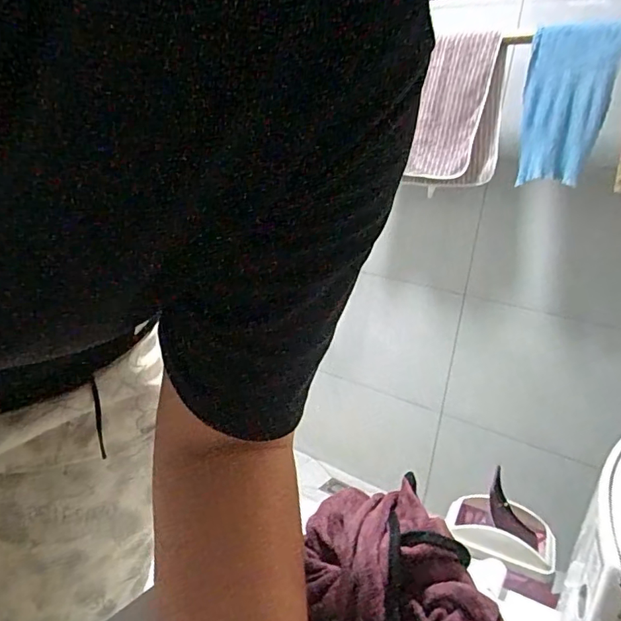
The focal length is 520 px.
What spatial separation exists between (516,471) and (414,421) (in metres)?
0.390

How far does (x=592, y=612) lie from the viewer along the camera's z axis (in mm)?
497

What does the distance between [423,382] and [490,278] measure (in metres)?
0.389

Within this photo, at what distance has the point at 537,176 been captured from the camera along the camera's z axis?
120.0 centimetres

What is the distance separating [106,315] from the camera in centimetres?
46.4

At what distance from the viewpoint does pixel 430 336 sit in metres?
1.639

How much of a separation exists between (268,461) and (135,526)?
10.95 inches

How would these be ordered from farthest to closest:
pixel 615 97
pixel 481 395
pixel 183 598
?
pixel 481 395, pixel 615 97, pixel 183 598

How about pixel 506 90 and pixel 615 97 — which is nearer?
pixel 615 97

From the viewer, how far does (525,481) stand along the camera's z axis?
127.7cm

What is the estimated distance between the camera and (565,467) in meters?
1.272

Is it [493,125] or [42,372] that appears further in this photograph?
[493,125]

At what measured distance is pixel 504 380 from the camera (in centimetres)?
149.8

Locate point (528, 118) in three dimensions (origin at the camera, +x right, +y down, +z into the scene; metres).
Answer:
(0.494, -0.437, 1.187)

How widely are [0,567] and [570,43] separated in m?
1.322

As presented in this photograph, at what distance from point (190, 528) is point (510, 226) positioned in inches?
52.00

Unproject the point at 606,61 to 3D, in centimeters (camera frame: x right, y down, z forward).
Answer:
(59.8, -50.2, 106.0)

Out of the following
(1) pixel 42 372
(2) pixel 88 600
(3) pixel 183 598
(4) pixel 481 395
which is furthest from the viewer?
(4) pixel 481 395

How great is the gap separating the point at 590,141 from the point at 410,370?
0.844 metres

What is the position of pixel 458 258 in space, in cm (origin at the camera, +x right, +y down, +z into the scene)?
(44.3, -15.5, 155.7)

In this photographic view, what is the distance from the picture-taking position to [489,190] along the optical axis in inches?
56.51

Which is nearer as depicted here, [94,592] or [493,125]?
[94,592]

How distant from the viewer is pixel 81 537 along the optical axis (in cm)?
49.8
